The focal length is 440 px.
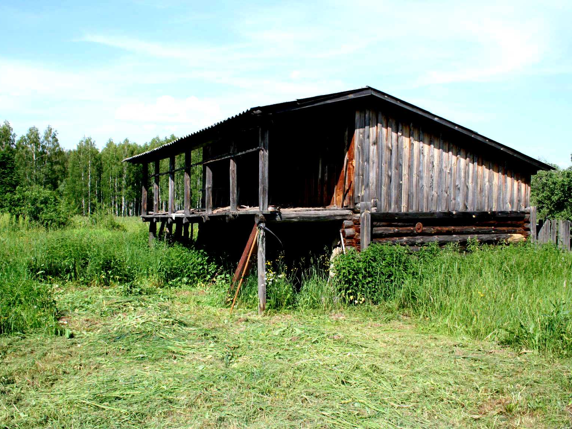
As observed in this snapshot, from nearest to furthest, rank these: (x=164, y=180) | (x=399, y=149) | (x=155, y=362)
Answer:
(x=155, y=362) → (x=399, y=149) → (x=164, y=180)

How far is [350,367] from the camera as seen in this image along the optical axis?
5587mm

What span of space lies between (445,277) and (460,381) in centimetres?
372

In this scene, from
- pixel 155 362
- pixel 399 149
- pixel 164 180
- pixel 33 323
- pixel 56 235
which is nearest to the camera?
pixel 155 362

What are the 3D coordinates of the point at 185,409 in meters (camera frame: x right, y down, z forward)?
(-1.02, 1.99, 4.52)

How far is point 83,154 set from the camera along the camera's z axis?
44.7 m

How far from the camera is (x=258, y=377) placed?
17.4 feet

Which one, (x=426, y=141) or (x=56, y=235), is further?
(x=56, y=235)

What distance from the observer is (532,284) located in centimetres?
819

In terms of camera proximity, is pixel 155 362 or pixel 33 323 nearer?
pixel 155 362

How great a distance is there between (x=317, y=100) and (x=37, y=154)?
138 feet

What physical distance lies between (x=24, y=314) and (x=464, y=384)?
6.59 meters

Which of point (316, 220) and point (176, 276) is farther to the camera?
point (176, 276)

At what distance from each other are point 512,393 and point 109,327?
19.5ft

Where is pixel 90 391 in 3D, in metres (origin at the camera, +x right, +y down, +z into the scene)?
(-2.16, 1.96, 4.86)

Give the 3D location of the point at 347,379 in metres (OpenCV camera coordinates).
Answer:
(0.72, 1.94, 5.25)

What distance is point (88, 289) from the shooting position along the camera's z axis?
34.3 feet

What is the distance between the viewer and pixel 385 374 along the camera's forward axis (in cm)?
539

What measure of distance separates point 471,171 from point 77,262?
10643 millimetres

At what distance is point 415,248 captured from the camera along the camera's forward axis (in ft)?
35.9

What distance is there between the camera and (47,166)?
4241 cm

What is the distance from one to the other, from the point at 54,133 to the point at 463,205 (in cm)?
4379

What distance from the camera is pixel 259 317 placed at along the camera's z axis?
8311 mm
